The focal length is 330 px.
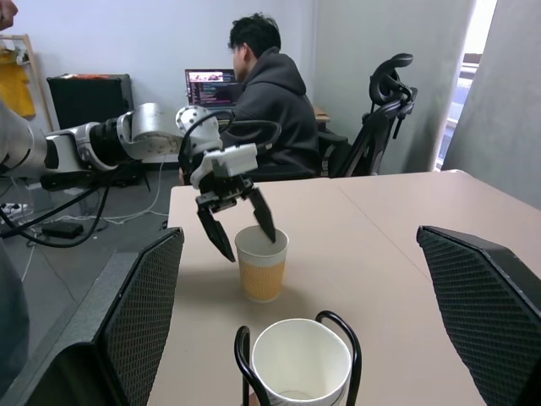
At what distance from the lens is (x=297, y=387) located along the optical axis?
0.310 meters

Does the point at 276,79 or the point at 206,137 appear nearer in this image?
the point at 206,137

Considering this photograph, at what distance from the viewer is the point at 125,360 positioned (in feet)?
0.211

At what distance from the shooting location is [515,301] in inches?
2.56

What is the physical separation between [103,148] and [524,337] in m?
0.445

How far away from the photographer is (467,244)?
80 millimetres

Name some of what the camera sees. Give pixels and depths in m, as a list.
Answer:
- dark hoodie [270,101]: 1.184 m
- office chair [384,101]: 1.042 m

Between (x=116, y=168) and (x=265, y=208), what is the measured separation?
20.4 cm

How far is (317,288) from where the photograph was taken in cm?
46.2

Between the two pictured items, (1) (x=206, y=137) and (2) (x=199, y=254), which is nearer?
(1) (x=206, y=137)

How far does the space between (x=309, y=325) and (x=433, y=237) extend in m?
0.215

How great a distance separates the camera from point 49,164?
0.387 metres

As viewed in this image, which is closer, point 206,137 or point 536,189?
point 206,137

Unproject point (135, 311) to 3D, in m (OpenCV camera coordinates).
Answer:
(-0.027, 0.023, 0.069)

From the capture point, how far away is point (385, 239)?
1.891ft

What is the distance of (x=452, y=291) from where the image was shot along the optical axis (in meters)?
0.086

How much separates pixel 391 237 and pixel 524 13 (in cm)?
79.8

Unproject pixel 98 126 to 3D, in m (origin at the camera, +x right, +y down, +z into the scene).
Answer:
(-0.214, -0.098, 0.423)
